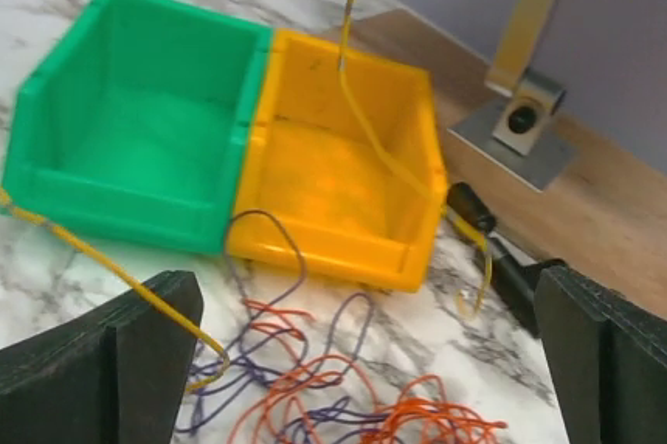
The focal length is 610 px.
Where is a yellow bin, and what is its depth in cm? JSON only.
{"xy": [320, 201], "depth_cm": 44.2}
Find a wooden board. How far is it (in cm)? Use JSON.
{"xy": [630, 228], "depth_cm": 52.3}
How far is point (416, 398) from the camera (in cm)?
35.0
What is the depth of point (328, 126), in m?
0.49
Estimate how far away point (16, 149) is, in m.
0.32
